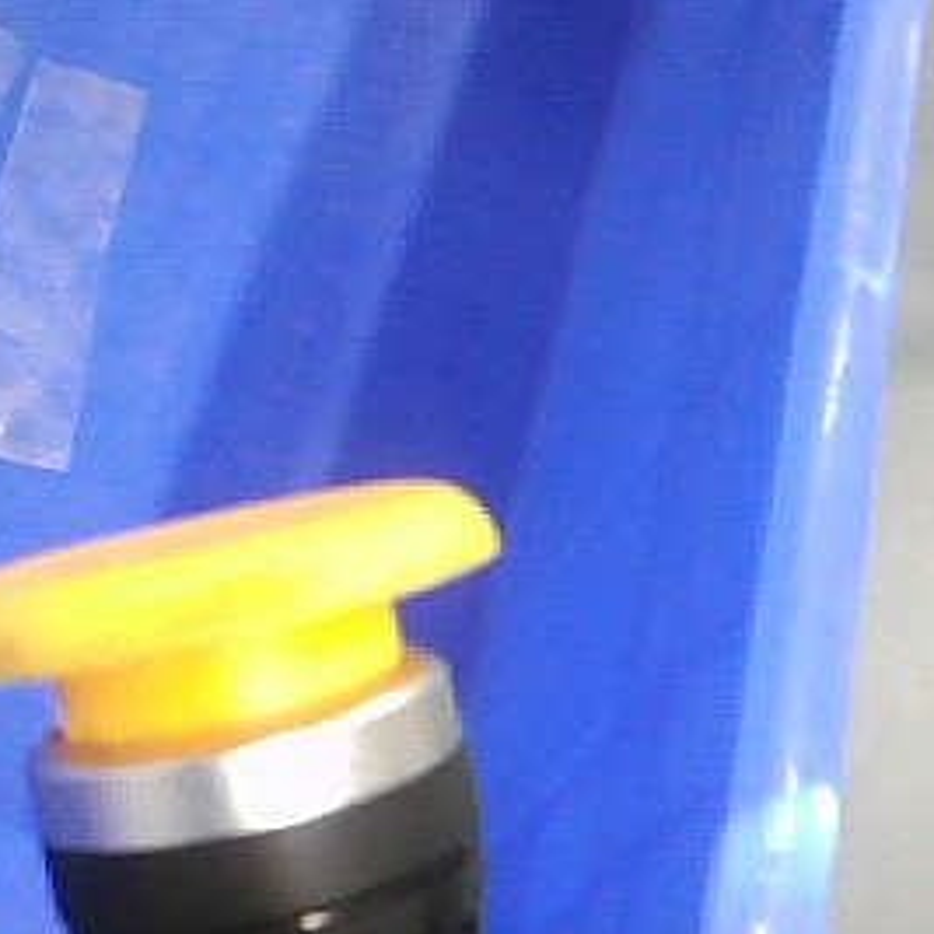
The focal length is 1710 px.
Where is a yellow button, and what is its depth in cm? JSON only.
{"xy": [204, 634], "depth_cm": 9.8}
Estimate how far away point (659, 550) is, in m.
0.29
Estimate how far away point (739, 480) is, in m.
0.26
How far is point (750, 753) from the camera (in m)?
0.22
